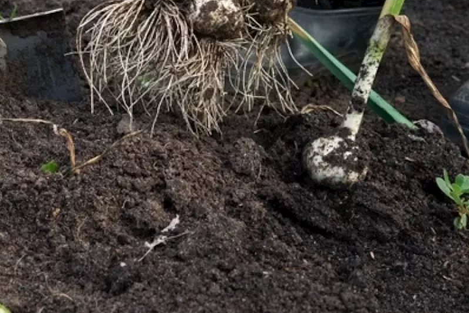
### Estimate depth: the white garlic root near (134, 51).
approx. 121 centimetres

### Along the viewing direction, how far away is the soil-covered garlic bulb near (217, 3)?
approx. 116 centimetres

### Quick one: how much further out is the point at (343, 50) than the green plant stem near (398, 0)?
approx. 31 centimetres

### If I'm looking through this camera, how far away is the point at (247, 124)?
approx. 126 centimetres

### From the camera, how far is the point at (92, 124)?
approx. 122 centimetres

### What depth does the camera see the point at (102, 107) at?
approx. 126 centimetres

